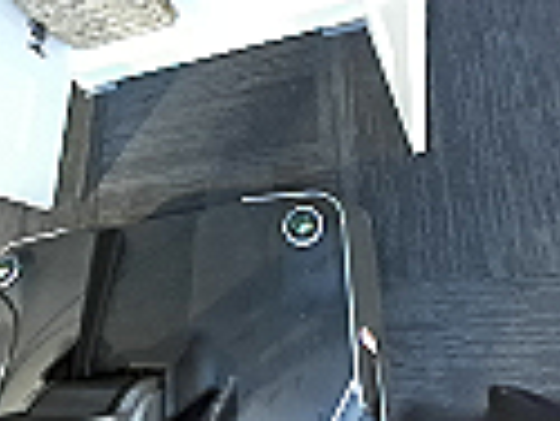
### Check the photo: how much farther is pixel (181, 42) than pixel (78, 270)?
About 0.349 m.

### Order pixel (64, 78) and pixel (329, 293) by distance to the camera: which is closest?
Pixel (329, 293).

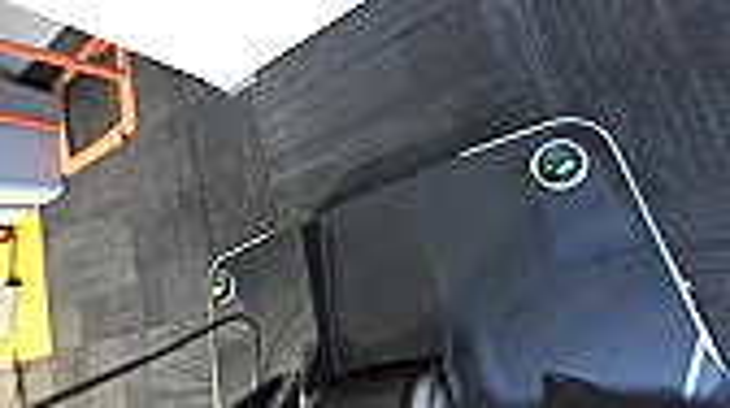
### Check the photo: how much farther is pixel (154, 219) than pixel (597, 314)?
About 0.862 m.

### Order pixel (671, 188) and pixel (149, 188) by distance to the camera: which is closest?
Pixel (671, 188).

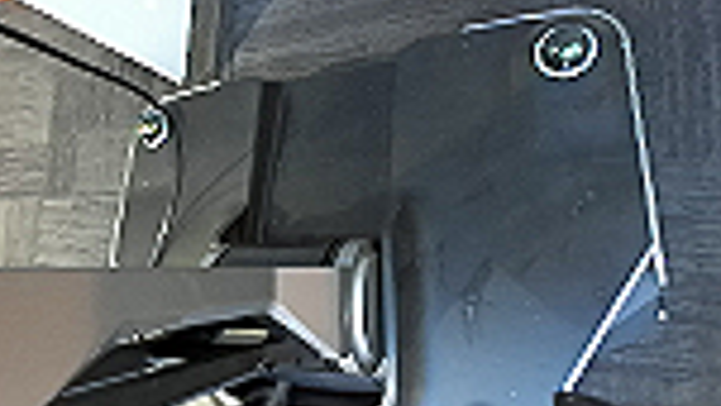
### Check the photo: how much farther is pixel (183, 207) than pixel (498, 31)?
About 0.118 m.

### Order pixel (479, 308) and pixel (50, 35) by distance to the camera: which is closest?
Pixel (479, 308).

